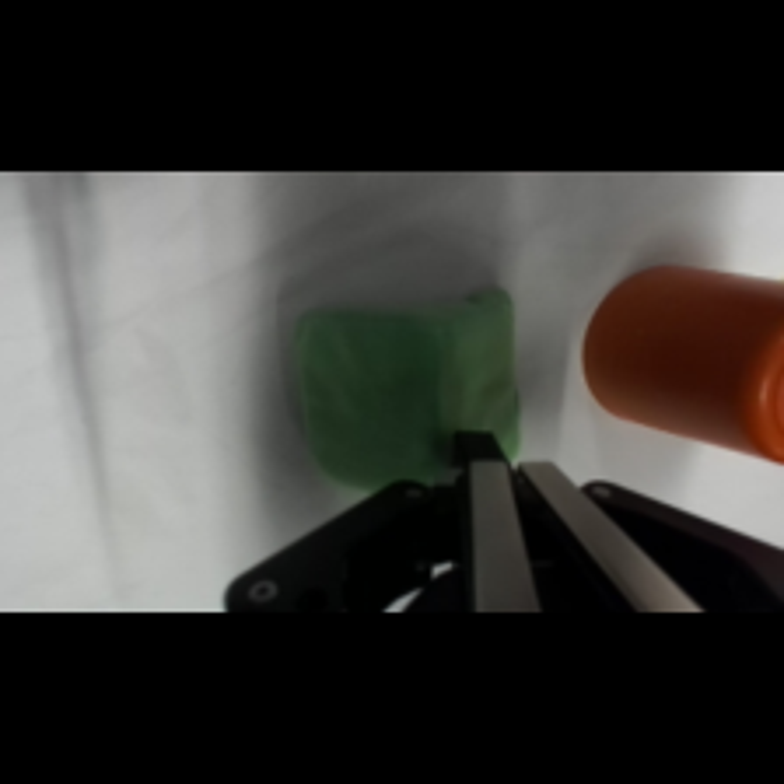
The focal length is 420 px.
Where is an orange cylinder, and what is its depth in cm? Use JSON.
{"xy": [687, 365], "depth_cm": 15.7}
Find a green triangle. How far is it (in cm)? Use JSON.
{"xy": [407, 393], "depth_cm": 15.9}
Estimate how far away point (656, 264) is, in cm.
20.4
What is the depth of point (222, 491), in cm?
20.5
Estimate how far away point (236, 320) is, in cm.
18.8
